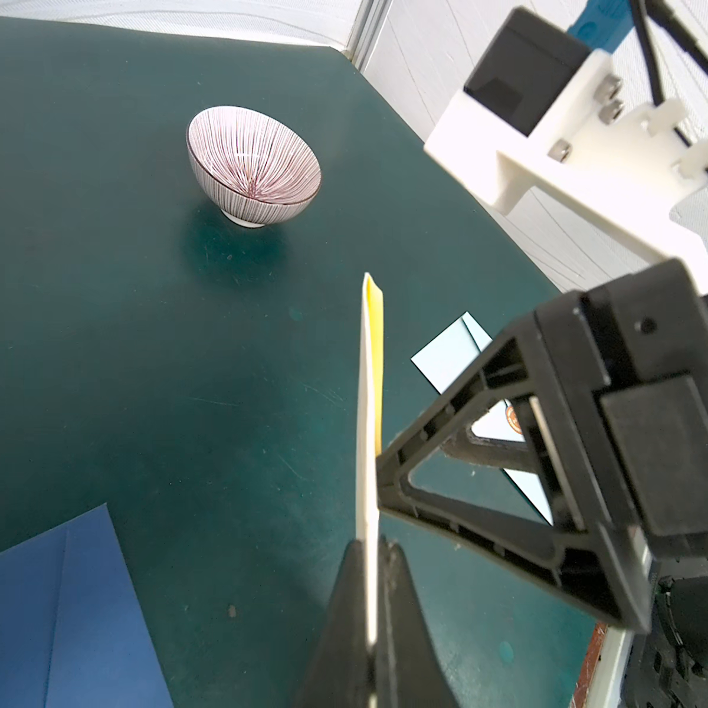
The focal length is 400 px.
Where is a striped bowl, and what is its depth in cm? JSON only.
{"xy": [254, 162], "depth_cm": 37.8}
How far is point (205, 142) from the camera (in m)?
0.335
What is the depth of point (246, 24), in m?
0.536
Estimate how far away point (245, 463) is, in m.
0.260
